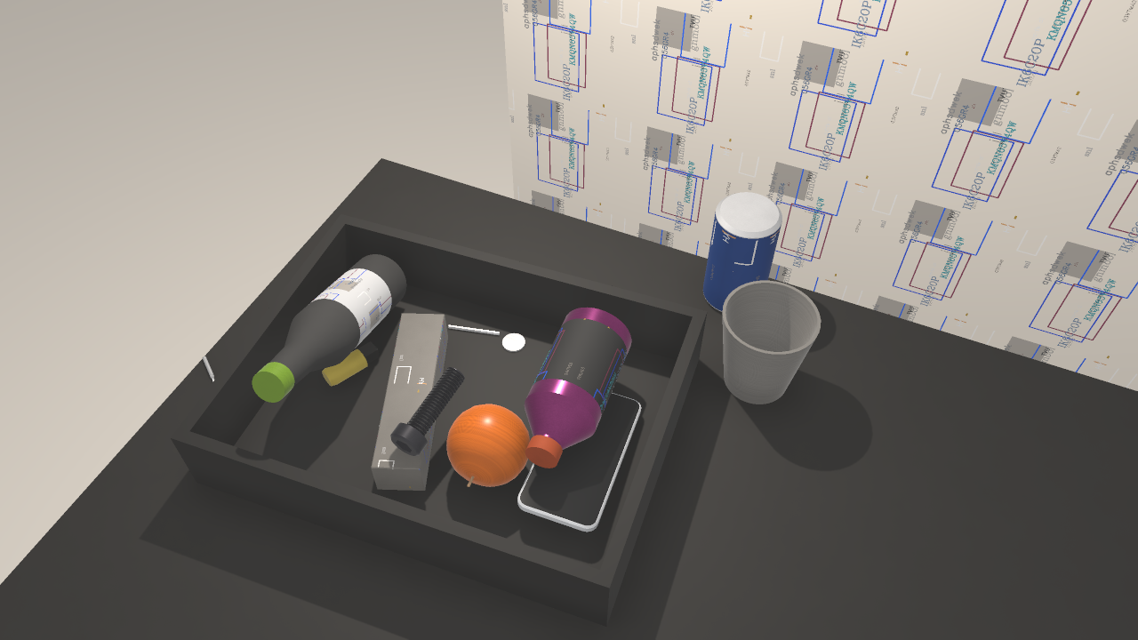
What's the camera depth reading for the phone at x=583, y=471? Round it.
33 inches
Which of point x=132, y=352 and the coin at x=513, y=342 is at the greater distance from the camera?
point x=132, y=352
Tell me how far into the scene the can at x=741, y=244 sits, measured from the camera. Round it.
36 inches
what's the gap in depth from point x=428, y=433 to point x=846, y=264
Round it.
23 inches
Along the viewing direction, how far away is point x=389, y=323? Round it.
39 inches
How distant is the box at x=406, y=398 from the can at x=741, y=244? Round it.
14 inches
I'm checking: the box at x=406, y=398 further than 10 inches from the camera?
yep
Which one is deeper in the image, point x=784, y=607 or point x=52, y=251?
point x=52, y=251
